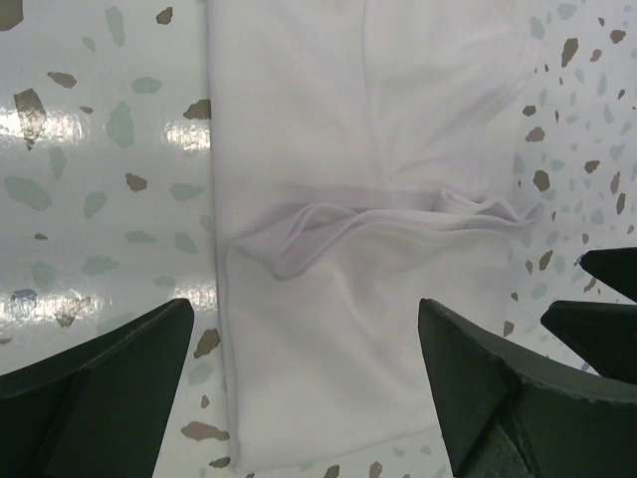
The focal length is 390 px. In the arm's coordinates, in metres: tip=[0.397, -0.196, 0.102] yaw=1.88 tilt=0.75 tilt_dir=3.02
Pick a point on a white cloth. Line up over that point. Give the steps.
White cloth: at (363, 164)
Going straight down, the gripper lands at: (253, 256)
Offset right in the picture ≈ 0.073 m
Offset up in the picture ≈ 0.055 m
Picture right, in the arm's axes = (cos(yaw), sin(yaw)) = (cos(1.88), sin(1.88)) = (-0.304, 0.953)
Picture up, in the arm's axes = (-sin(yaw), cos(yaw)) = (-0.953, -0.304)
Move = offset right × picture right + offset up × picture up = 0.073 × (-0.304, 0.953) + 0.055 × (-0.953, -0.304) = (-0.075, 0.053) m
Target = tip + move = (0.397, -0.196) + (-0.075, 0.053) = (0.322, -0.143) m
Distance to move = √((-0.075)² + 0.053²) = 0.092 m
Lined up to begin with (within 0.02 m)? 0.092 ≥ 0.02, so no
